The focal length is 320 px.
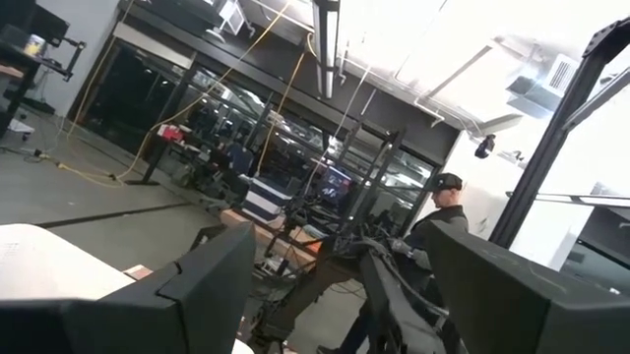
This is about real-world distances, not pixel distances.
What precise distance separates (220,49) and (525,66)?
13.945 ft

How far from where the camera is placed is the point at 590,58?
0.70 meters

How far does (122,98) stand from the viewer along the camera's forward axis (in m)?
5.11

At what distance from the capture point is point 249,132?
5119 mm

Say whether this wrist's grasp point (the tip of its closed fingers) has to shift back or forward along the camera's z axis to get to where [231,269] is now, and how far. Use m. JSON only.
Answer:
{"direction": "back", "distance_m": 0.028}

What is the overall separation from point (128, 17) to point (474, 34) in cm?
516.7

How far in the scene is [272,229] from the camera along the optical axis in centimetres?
223.7

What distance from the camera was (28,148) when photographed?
11.865 feet

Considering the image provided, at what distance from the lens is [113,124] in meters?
5.10

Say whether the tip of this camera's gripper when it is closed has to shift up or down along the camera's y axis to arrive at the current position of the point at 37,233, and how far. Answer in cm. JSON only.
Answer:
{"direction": "down", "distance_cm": 5.6}

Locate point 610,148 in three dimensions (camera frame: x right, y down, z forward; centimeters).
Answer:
(306.1, -32.7, 328.4)

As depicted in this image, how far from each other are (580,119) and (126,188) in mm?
4609

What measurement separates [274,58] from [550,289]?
5.49 m

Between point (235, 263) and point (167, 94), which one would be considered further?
point (167, 94)

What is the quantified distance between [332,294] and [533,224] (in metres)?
2.60

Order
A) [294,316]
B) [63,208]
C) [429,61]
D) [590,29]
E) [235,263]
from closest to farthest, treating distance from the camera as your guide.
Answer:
1. [235,263]
2. [294,316]
3. [590,29]
4. [63,208]
5. [429,61]

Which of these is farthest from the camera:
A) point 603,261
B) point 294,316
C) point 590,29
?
point 603,261

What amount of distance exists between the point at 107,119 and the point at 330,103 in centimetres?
360.8

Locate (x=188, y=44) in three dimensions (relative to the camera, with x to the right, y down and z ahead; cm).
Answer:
(-206.9, -218.4, 509.7)

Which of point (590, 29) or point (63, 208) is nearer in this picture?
point (590, 29)

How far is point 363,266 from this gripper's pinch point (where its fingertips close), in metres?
0.42

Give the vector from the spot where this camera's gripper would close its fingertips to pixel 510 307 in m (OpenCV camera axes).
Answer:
(0.032, 0.008, -0.042)

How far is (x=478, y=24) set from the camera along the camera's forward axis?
2.79 meters

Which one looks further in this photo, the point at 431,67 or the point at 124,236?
the point at 431,67

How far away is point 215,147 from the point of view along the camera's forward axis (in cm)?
488.6

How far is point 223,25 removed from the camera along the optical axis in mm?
4538

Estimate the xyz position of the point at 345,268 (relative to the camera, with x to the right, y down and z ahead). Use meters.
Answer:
(0.050, 0.159, 0.573)
